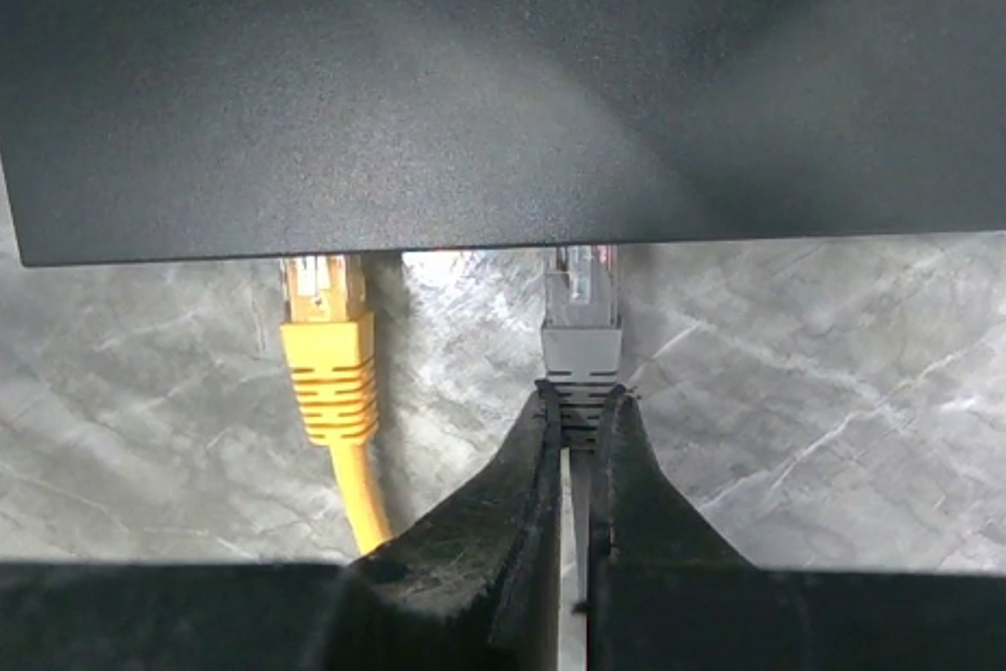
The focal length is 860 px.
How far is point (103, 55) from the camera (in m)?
0.124
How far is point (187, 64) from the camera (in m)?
0.123
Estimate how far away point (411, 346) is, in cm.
15.7
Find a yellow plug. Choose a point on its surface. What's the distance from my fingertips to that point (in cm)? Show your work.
Where the fingertips would meet: at (582, 414), depth ≈ 14.9 cm
Yellow plug: at (329, 324), depth ≈ 14.2 cm
Forward = object depth − fingertip depth = 14.2 − 14.9 = -0.7 cm
Right of the fingertips ≈ -4.2 cm
Down from the fingertips ≈ -1.6 cm
Straight-line distance = √(forward² + right² + down²) = √((-0.7)² + (-4.2)² + (-1.6)²) = 4.5 cm
